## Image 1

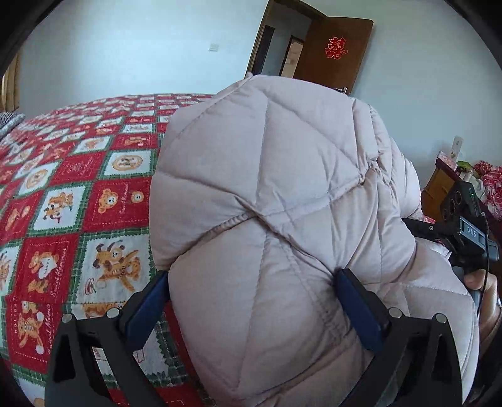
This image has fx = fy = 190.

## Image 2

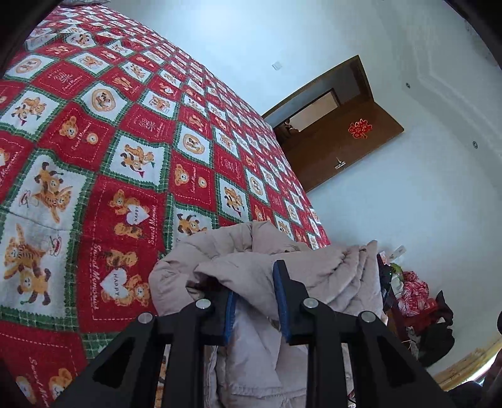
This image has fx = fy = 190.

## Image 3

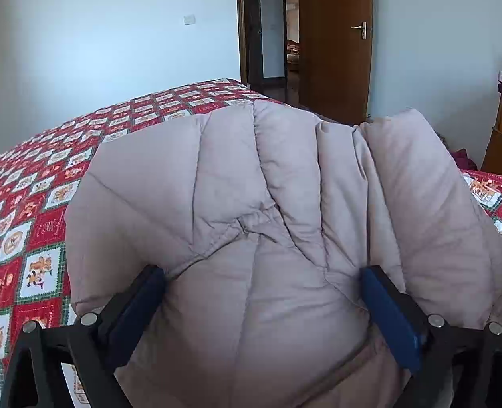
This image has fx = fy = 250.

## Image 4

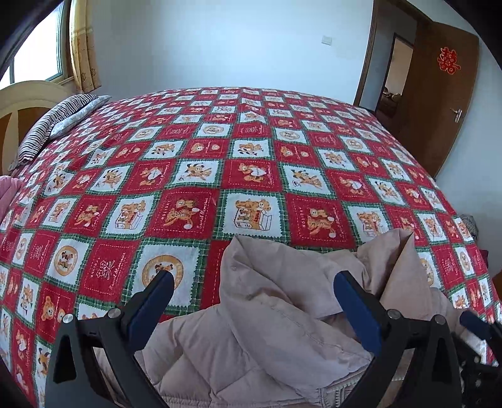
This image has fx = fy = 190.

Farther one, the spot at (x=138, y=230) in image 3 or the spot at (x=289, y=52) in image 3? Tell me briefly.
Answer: I think the spot at (x=289, y=52) in image 3.
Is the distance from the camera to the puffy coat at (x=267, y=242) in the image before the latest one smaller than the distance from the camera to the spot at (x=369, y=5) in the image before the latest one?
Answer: yes
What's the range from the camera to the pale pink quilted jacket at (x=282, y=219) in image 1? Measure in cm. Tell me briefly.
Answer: The pale pink quilted jacket at (x=282, y=219) in image 1 sits about 10.3 cm away.
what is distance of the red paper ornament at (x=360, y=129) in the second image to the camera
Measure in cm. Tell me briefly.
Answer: I'd say 220.7 cm.
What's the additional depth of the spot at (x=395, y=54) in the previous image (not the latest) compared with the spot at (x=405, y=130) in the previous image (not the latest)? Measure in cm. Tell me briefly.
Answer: 136.6 cm behind.
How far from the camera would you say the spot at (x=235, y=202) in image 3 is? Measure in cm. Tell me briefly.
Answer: About 11.2 cm from the camera.
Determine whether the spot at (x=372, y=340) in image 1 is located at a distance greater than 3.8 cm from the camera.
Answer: yes
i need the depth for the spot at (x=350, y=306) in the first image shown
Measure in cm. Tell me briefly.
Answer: About 8.0 cm from the camera.
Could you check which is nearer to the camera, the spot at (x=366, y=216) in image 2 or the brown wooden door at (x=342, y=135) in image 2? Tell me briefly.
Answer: That would be the spot at (x=366, y=216) in image 2.
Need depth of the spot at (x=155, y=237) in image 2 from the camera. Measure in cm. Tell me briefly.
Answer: About 19.5 cm.
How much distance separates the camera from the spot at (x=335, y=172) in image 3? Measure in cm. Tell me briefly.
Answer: Somewhere near 11.0 cm.
